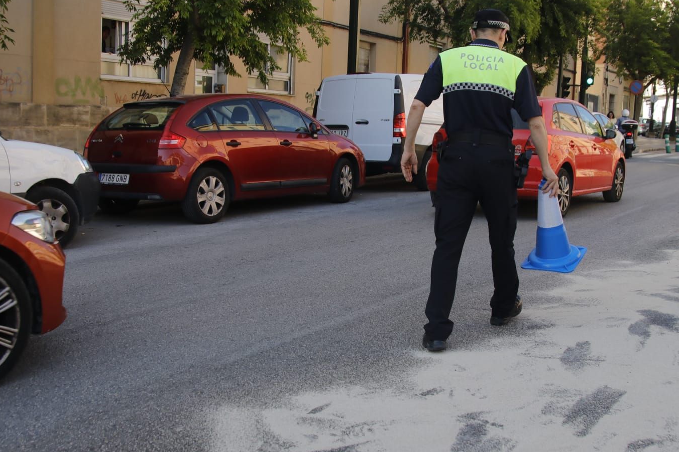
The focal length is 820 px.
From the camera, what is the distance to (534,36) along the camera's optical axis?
22.3 m

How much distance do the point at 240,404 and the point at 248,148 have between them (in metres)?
6.93

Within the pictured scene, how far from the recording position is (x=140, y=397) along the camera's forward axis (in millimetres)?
3902

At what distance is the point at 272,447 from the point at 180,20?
11.3 meters

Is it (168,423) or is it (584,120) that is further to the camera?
(584,120)

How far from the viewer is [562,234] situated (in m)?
5.28

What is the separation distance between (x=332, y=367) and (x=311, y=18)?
10226mm

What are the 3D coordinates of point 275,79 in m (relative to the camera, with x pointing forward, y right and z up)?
(21.45, -1.65, 3.80)

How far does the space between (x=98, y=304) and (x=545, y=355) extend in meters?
3.09

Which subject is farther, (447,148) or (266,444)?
(447,148)

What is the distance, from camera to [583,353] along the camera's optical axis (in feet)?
15.0

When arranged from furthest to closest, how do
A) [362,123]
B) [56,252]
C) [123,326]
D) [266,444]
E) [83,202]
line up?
[362,123]
[83,202]
[123,326]
[56,252]
[266,444]

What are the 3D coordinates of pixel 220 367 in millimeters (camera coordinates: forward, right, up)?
(4361, -630, -753)

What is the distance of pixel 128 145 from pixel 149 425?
6725mm

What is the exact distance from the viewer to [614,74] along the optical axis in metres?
54.2

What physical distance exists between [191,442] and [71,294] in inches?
120

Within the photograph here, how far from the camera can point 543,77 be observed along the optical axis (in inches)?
1023

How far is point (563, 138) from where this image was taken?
10497mm

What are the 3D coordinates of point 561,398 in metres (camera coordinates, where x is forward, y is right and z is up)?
(3.85, 1.05, -0.82)

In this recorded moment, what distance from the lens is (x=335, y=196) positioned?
40.3ft

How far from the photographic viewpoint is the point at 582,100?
3304 centimetres

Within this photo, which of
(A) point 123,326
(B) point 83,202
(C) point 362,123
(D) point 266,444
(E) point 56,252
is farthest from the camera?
(C) point 362,123

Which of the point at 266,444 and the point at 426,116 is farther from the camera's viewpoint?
the point at 426,116
